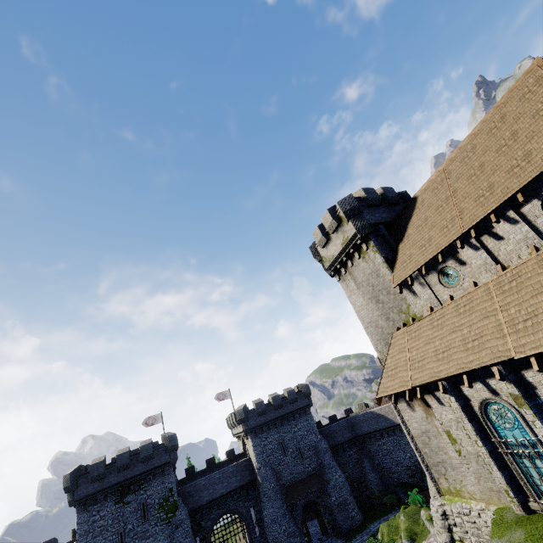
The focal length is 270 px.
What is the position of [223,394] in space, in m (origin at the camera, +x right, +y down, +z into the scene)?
(-8.29, 21.21, 46.97)

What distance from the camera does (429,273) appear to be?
17141 millimetres

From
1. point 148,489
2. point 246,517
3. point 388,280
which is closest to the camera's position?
point 388,280

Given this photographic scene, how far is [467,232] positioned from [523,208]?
7.80 feet

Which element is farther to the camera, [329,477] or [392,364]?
[329,477]

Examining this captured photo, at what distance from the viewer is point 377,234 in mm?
21719

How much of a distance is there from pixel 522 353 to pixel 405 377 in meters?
6.80

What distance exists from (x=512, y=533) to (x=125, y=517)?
35917mm

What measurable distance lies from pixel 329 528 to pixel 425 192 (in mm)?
40362

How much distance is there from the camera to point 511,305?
37.5ft

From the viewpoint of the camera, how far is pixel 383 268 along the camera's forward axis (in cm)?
2055

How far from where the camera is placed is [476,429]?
41.5ft

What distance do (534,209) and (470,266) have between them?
3864 millimetres

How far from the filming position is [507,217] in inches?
507

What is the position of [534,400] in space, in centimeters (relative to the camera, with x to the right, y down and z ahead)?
(1036, 509, 1067)

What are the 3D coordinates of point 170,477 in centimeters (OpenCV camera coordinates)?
(-1214, 2463, 3250)

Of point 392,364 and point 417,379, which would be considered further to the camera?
point 392,364

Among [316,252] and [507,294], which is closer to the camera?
[507,294]

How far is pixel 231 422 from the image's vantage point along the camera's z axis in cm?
4216

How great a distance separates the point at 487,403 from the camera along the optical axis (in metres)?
12.4

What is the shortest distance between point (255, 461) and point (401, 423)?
86.9 feet

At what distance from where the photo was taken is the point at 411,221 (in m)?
19.9

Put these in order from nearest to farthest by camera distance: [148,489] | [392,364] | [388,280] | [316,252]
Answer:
[392,364] → [388,280] → [316,252] → [148,489]
